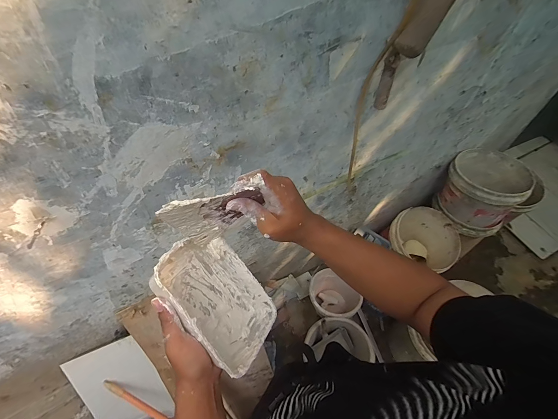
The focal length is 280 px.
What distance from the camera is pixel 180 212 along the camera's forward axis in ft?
0.97

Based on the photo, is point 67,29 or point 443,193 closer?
point 67,29

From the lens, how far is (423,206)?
1.49 meters

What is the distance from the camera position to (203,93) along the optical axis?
0.50m

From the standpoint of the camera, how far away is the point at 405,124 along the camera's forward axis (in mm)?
940

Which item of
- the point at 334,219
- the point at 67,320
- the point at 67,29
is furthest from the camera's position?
the point at 334,219

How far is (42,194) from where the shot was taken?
0.49 metres

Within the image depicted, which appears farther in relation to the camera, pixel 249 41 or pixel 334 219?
pixel 334 219

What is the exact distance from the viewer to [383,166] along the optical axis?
3.603 ft

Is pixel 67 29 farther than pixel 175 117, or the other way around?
pixel 175 117

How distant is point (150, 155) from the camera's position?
542 millimetres

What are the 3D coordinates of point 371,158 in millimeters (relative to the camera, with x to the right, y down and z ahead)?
(323, -180, 988)

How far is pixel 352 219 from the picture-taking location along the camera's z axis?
1.32m

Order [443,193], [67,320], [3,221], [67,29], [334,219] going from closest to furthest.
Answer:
[67,29]
[3,221]
[67,320]
[334,219]
[443,193]

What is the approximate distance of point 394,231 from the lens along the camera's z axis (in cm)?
137.4

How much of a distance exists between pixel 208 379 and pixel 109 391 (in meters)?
0.99

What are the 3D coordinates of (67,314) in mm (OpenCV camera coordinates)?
(-604, 300, 808)

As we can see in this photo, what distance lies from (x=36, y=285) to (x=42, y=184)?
329 millimetres

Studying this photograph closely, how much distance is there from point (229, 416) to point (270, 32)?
1222 mm

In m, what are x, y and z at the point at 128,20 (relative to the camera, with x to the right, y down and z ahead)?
(-0.196, -0.247, 0.370)

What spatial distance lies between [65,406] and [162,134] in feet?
4.53

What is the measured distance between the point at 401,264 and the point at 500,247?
79.12 inches

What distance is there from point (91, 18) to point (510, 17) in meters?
1.02
